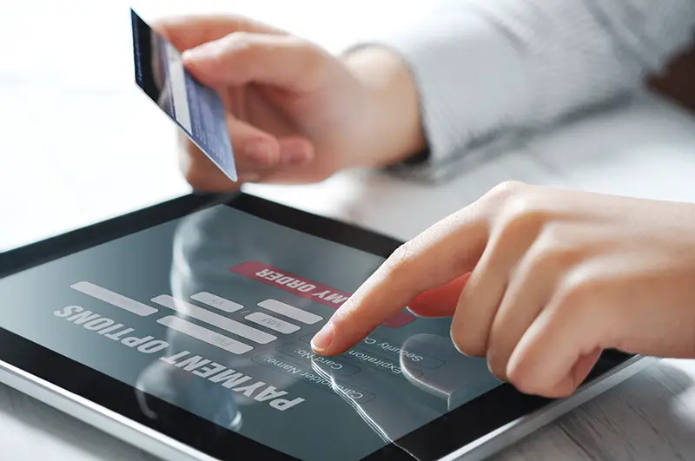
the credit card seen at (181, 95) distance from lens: 0.61m
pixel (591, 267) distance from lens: 0.47m
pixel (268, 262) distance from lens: 0.57m
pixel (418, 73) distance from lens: 0.74m
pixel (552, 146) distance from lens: 0.75m
